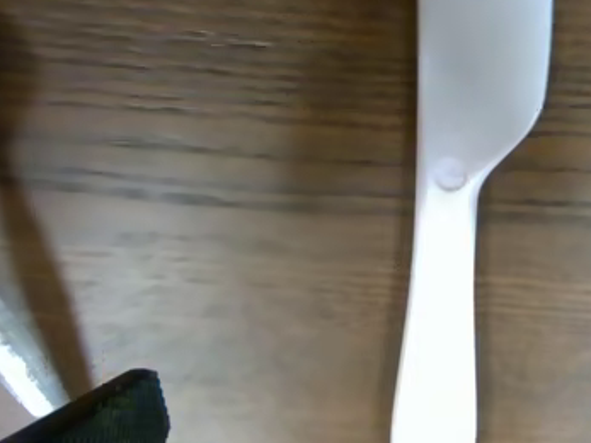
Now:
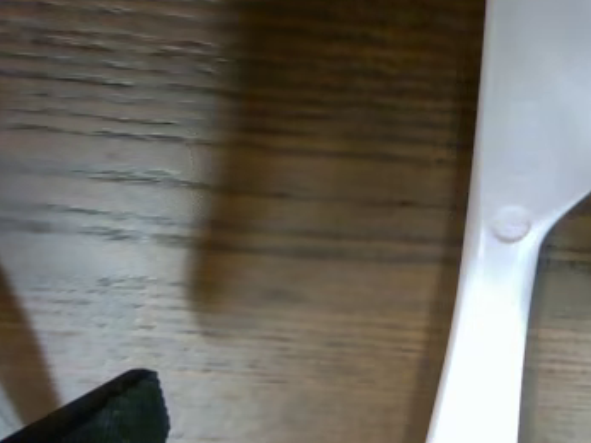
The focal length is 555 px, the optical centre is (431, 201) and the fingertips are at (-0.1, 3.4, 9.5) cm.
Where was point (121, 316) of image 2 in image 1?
[137, 266]
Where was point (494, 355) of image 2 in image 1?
[449, 299]
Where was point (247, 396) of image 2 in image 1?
[242, 339]
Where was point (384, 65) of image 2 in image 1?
[343, 48]
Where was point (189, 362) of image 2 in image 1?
[193, 308]
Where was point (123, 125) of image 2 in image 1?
[140, 100]
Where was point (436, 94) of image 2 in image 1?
[386, 71]
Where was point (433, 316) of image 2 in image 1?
[396, 263]
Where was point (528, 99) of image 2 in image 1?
[457, 73]
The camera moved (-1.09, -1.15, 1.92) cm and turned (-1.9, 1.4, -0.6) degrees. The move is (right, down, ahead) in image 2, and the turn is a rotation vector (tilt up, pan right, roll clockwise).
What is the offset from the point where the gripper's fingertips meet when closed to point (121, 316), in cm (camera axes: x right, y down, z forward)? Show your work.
Same point in image 1: (137, 266)
Lens distortion: small
Corrected for the turn = (137, 266) rotated by (1.9, -1.4, 0.6) degrees = (120, 245)
Shift in y = 245 - 316 = -71 px
Pixels from centre = 245 - 201 = 44 px
Depth = (focal length × move down - pixels from centre × move ahead) / shift = (555 × (-1.15) - 44 × 1.92) / (-71) = (-638.25 - 84.48) / (-71) = -722.73 / (-71) = 10.2 cm
Right of the camera = (x - centre x) × depth / focal length = (121 - 431) × 10.2 / 555 = -5.7 cm
Down from the camera = (y - centre y) × depth / focal length = (316 - 201) × 10.2 / 555 = 2.1 cm
Offset = (right, down, depth) - fingertips = (-5.7, 2.1, 10.2) - (-0.1, 3.4, 9.5) = (-5.6, -1.3, 0.7) cm
Is that point where the fingertips would close? no
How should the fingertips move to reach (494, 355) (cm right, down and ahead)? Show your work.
Same point in image 1: (449, 299)
Lens distortion: small
Corrected for the turn = (449, 299) rotated by (1.9, -1.4, 0.6) degrees = (434, 280)
Shift in y = 280 - 355 = -75 px
Pixels from centre = 280 - 201 = 79 px
Depth = (focal length × move down - pixels from centre × move ahead) / shift = (555 × (-1.15) - 79 × 1.92) / (-75) = (-638.25 - 151.68) / (-75) = -789.93 / (-75) = 10.5 cm
Right of the camera = (x - centre x) × depth / focal length = (494 - 431) × 10.5 / 555 = 1.2 cm
Down from the camera = (y - centre y) × depth / focal length = (355 - 201) × 10.5 / 555 = 2.9 cm
Offset = (right, down, depth) - fingertips = (1.2, 2.9, 10.5) - (-0.1, 3.4, 9.5) = (1.3, -0.5, 1.0) cm
Is that point where the fingertips would close? maybe
